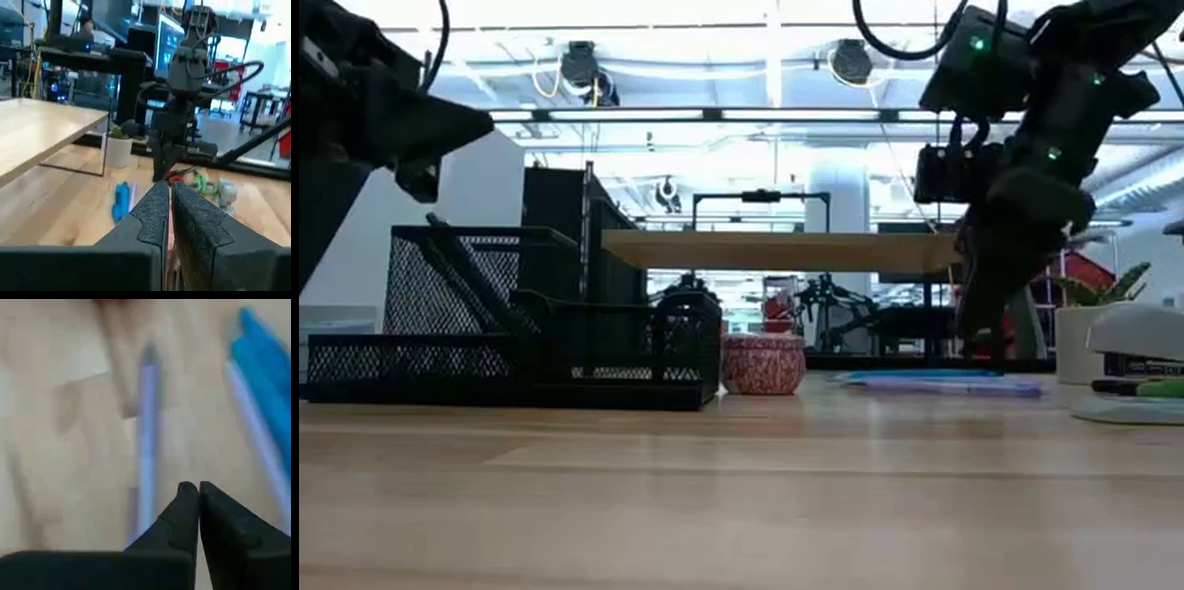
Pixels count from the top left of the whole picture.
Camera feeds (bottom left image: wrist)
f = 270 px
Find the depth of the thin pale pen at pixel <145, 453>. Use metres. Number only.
0.158
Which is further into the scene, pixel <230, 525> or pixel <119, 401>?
pixel <119, 401>
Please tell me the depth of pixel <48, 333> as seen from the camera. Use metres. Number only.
0.173
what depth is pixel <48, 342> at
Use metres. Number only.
0.172
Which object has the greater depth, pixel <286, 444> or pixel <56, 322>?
pixel <56, 322>
